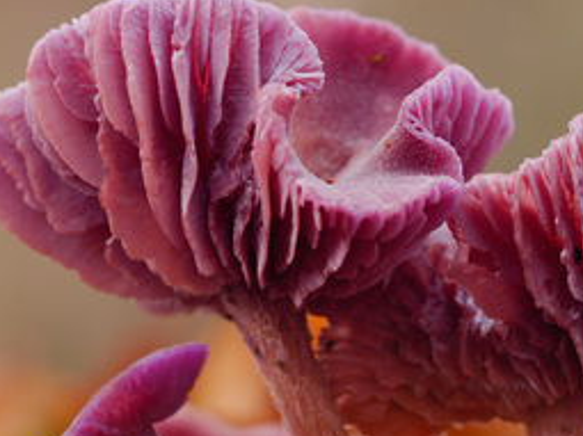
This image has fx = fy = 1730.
estimated depth of the purple mushroom at (238, 181) = 14.0 cm
the mushroom cluster at (346, 243) distance from the purple mushroom at (238, 181) = 1.0 cm
the mushroom cluster at (346, 243) z distance from camera = 13.8 cm
